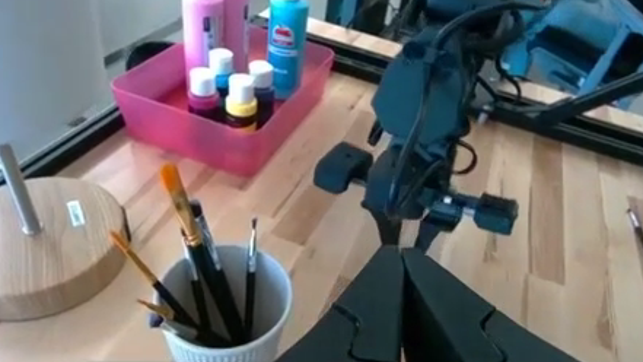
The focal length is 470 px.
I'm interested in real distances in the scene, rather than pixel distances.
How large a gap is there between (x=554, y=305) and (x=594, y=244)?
0.414 ft

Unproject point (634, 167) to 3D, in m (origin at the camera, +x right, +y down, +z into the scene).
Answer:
(0.472, -0.021, 0.674)

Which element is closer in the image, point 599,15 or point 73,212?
point 73,212

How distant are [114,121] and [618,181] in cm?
67.5

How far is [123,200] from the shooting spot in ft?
1.65

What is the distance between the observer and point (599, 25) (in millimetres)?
1883

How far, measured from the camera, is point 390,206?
15.09 inches

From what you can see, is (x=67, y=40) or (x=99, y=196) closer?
(x=67, y=40)

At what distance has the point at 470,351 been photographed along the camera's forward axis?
6.0 cm

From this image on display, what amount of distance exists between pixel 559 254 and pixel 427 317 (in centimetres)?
50.7

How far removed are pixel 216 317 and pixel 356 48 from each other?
24.28 inches

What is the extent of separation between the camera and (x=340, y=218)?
1.700 feet

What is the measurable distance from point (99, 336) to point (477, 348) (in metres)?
0.39

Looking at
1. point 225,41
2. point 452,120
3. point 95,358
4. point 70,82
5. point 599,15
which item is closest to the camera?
point 70,82

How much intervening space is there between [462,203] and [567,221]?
0.23 meters

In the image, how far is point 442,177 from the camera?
1.344ft

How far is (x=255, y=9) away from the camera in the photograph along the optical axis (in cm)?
323.4

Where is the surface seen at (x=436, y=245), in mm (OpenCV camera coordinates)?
(125, 70, 499)

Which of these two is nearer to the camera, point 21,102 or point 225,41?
point 21,102

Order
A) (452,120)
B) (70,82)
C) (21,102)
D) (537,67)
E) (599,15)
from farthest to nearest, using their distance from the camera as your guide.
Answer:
(537,67)
(599,15)
(452,120)
(70,82)
(21,102)

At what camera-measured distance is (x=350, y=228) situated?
0.51 metres

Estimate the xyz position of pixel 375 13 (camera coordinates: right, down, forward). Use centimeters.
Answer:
(26.8, -81.2, 230.7)

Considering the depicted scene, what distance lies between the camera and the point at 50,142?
1.907 feet
